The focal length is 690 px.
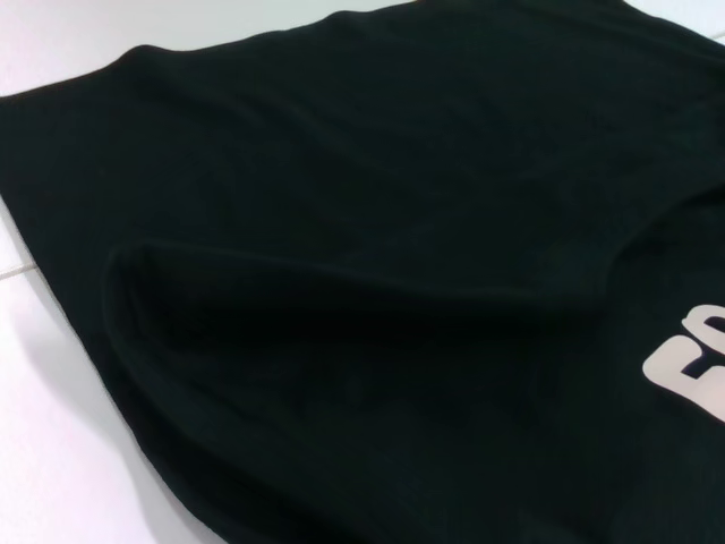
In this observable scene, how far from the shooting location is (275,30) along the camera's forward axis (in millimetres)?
522

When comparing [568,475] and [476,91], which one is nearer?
[568,475]

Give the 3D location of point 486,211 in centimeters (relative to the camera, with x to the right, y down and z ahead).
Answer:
(6.9, -3.4, 36.1)

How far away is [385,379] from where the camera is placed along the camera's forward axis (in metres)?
0.273

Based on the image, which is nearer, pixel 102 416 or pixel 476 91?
pixel 102 416

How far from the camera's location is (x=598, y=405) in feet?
0.879

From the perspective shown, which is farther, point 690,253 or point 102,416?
point 690,253

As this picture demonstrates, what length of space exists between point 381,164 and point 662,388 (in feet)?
0.619

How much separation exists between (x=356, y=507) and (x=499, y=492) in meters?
0.050

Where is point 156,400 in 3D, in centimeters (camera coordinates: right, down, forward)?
(-7.2, 4.5, 25.1)

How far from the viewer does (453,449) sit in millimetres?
249

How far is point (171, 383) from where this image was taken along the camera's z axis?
26.0 cm

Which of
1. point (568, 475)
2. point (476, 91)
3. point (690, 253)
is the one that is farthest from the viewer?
point (476, 91)

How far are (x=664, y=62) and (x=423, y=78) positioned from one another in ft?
0.610

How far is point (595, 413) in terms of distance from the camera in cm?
26.5

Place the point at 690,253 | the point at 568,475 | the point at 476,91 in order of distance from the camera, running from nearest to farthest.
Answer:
1. the point at 568,475
2. the point at 690,253
3. the point at 476,91

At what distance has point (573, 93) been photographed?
46.8 centimetres

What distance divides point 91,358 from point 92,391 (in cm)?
1.6

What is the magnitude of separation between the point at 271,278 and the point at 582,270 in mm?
149

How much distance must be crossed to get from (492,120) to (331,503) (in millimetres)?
286

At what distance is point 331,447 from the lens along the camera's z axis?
0.245 m

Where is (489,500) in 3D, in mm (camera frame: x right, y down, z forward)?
(46, 76, 235)

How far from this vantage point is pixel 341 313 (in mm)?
286
